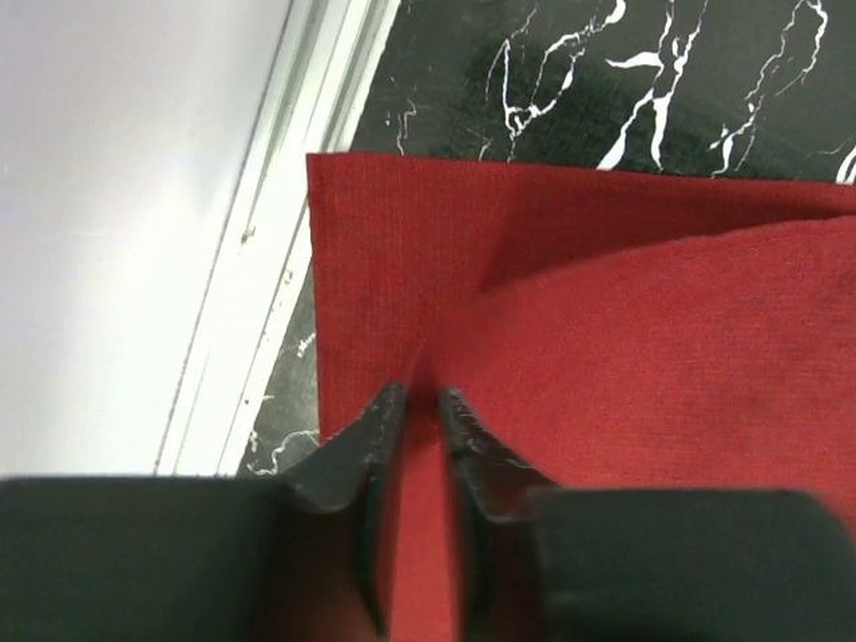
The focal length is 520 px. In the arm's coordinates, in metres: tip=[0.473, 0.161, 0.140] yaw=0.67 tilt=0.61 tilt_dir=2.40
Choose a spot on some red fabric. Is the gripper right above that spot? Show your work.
Red fabric: pixel (646, 331)
Spot straight below the gripper: (453, 301)
Offset right in the image: about 0.090 m
Offset up in the image: about -0.006 m
Image right, in the arm's axes = (cos(yaw), sin(yaw)) = (cos(0.67), sin(0.67)) = (0.784, 0.621)
Image up, in the arm's axes = (-sin(yaw), cos(yaw)) = (-0.621, 0.784)
Move = offset right * image right + offset up * image up = 0.090 * (0.784, 0.621) + (-0.006) * (-0.621, 0.784) = (0.074, 0.051) m
New position = tip + move = (0.473, 0.161) + (0.074, 0.051) = (0.547, 0.212) m
Distance to move = sqrt(0.074^2 + 0.051^2) = 0.090 m
Lined up (within 0.02 m)? 0.090 >= 0.02, so no
